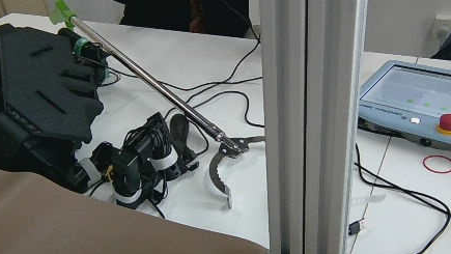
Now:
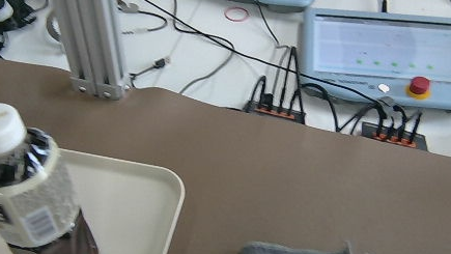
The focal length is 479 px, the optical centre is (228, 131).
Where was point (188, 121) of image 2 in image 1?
out of view
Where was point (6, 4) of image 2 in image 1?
[172, 150]
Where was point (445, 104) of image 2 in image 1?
out of view
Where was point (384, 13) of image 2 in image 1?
out of view
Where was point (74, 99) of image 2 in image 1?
out of view
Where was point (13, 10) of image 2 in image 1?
[178, 156]
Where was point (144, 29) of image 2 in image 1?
hidden
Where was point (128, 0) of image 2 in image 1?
hidden
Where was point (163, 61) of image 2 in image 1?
[357, 225]
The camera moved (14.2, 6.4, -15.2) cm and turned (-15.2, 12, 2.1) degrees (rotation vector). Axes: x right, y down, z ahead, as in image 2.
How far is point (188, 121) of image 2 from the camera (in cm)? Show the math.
Match in image 1: out of view, so can't triangulate
Depth ≈ 58.1 cm
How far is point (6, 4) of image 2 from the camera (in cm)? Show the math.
Match in image 1: (172, 150)
Lens distortion: small
With the camera's turn undone = (172, 150) rotated by (15.2, -12, -2.1) degrees = (61, 23)
Shift in x = 61 - 6 = 55 px
Pixels from centre = 61 - 228 = -167 px
Depth = (focal length · move right - pixels from centre · move ahead) / shift = (479 · 14.2 - (-167) · (-15.2)) / 55 = (6801.8 - 2538.4) / 55 = 4263.4 / 55 = 77.5 cm
